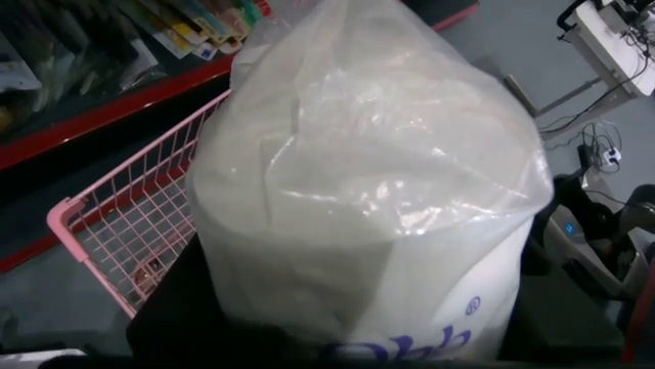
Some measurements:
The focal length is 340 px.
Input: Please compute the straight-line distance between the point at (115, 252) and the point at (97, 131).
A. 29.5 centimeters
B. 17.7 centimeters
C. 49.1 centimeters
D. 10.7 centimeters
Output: C
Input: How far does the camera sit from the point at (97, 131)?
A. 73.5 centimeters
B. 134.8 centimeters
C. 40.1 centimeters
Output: A
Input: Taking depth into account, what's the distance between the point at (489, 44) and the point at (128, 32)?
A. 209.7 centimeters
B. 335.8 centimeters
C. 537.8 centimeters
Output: A
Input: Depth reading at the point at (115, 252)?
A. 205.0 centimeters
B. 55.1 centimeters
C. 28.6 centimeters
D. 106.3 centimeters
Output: D
